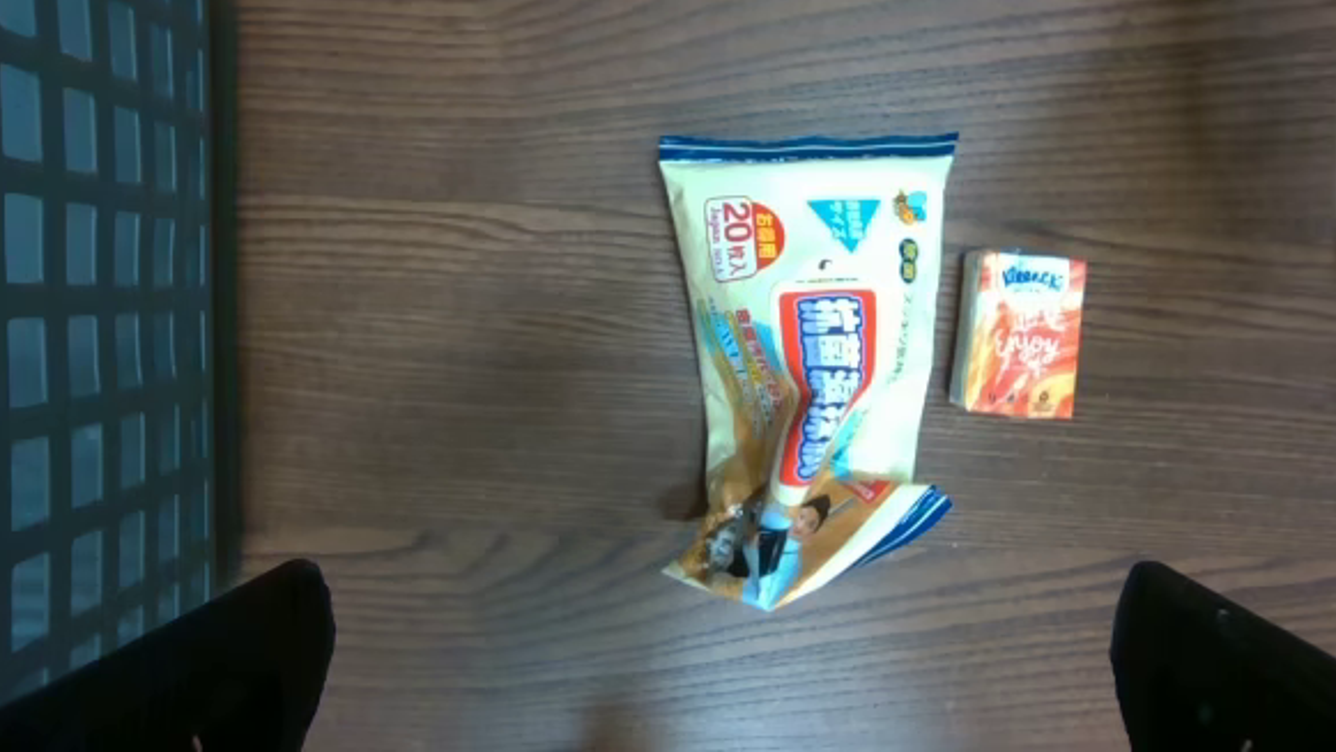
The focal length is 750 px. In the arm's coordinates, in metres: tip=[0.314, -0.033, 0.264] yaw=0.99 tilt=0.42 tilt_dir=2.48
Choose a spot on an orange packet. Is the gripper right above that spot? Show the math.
Orange packet: at (1015, 371)
Where the gripper would land: (685, 389)
Error right in the picture: about 0.150 m
Error up in the picture: about 0.012 m
Picture right, in the arm's axes = (cos(yaw), sin(yaw)) = (cos(0.99), sin(0.99)) = (0.549, 0.836)
Picture up, in the arm's axes = (-sin(yaw), cos(yaw)) = (-0.836, 0.549)
Move = error right * picture right + error up * picture up = 0.150 * (0.549, 0.836) + 0.012 * (-0.836, 0.549) = (0.072, 0.132) m
Goal = tip + move = (0.314, -0.033) + (0.072, 0.132) = (0.386, 0.099) m
Distance to move = sqrt(0.072^2 + 0.132^2) = 0.150 m
Lined up (within 0.02 m)? 0.150 >= 0.02, so no
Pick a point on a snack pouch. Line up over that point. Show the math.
Snack pouch: at (805, 215)
Where the gripper would land: (685, 389)
Error right in the picture: about 0.051 m
Error up in the picture: about 0.080 m
Picture right, in the arm's axes = (cos(yaw), sin(yaw)) = (cos(0.99), sin(0.99)) = (0.549, 0.836)
Picture up, in the arm's axes = (-sin(yaw), cos(yaw)) = (-0.836, 0.549)
Move = error right * picture right + error up * picture up = 0.051 * (0.549, 0.836) + 0.080 * (-0.836, 0.549) = (-0.039, 0.087) m
Goal = tip + move = (0.314, -0.033) + (-0.039, 0.087) = (0.275, 0.054) m
Distance to move = sqrt((-0.039)^2 + 0.087^2) = 0.095 m
Lined up already (within 0.02 m)? 0.095 >= 0.02, so no
